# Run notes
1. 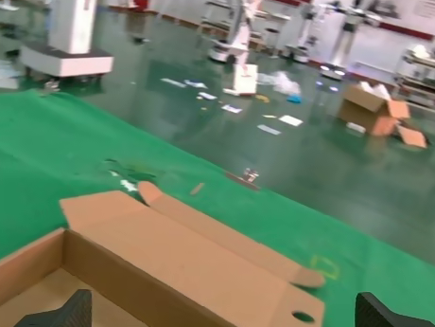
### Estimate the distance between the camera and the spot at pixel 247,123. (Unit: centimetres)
346.1 cm

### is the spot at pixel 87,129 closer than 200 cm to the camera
yes

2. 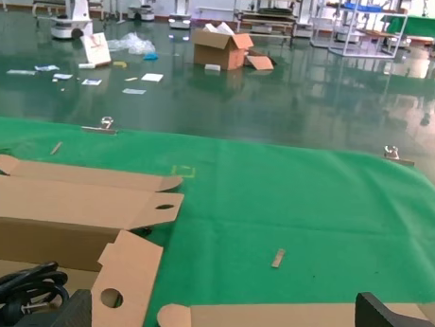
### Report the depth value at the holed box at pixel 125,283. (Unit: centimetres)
33.1 cm

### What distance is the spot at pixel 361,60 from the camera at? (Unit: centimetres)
475.1 cm

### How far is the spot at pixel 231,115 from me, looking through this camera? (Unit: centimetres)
299.7 cm

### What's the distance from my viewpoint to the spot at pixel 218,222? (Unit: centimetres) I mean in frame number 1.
58.5 cm

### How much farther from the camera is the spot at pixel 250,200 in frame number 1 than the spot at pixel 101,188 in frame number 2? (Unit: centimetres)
14.2 cm

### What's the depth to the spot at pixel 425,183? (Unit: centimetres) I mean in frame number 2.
64.8 cm

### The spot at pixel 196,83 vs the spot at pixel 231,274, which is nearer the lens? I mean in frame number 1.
the spot at pixel 231,274

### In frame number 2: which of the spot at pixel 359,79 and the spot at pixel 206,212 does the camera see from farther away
the spot at pixel 359,79

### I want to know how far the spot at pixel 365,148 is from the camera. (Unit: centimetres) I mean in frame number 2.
263.4 cm

